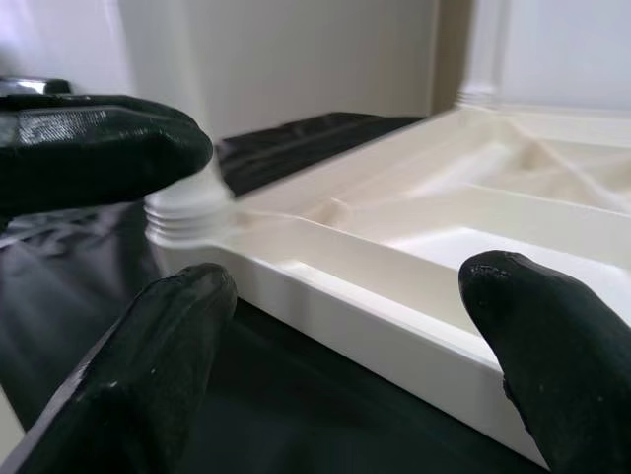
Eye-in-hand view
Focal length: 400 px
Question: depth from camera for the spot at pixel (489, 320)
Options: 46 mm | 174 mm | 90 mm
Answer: 90 mm

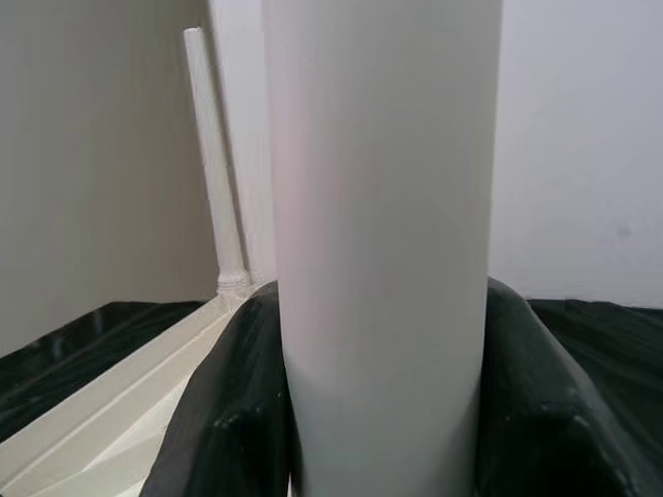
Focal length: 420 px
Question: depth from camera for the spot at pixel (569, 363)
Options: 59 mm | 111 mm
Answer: 59 mm

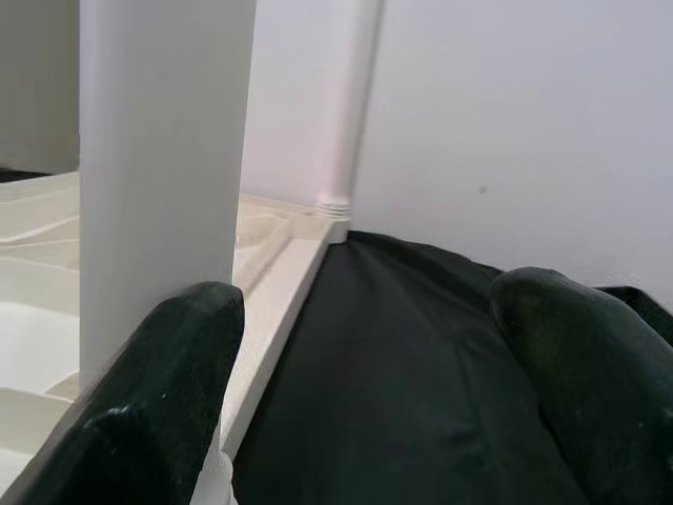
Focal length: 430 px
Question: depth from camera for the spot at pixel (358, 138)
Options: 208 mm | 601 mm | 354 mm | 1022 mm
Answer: 601 mm

